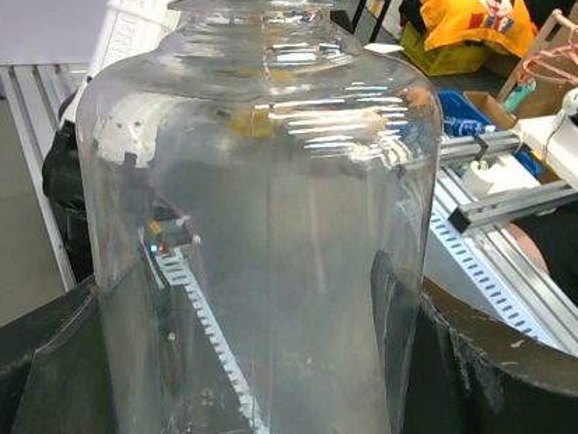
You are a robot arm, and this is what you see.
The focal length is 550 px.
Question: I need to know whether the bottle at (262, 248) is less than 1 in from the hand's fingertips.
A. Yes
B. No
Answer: B

